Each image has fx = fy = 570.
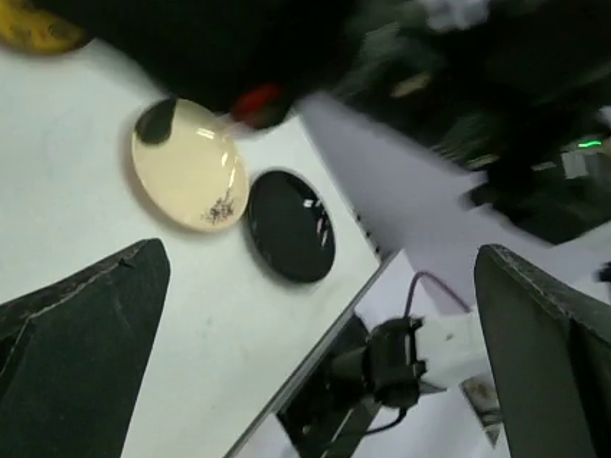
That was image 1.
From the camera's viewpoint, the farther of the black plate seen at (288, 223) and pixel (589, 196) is the black plate seen at (288, 223).
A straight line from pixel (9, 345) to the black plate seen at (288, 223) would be 62.5 cm long.
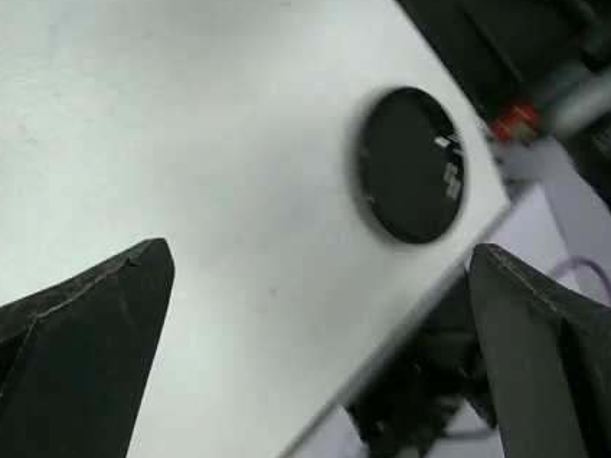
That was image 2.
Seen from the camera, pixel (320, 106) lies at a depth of 47.9 cm.
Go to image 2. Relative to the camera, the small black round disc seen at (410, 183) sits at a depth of 53.3 cm.
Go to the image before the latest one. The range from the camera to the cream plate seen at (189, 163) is 62.2 cm.
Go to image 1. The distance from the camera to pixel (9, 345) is 8.5 cm.
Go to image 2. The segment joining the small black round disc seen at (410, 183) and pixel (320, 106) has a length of 11.9 cm.
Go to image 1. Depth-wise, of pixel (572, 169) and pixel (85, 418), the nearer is pixel (85, 418).
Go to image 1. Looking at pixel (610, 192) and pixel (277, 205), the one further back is pixel (277, 205).
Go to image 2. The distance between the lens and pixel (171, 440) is 38.4 cm.
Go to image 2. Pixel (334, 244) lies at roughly 48.2 cm from the camera.
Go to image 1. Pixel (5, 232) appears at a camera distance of 45.7 cm.
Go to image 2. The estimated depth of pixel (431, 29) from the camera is 26.5 cm.
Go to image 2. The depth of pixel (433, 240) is 54.4 cm.
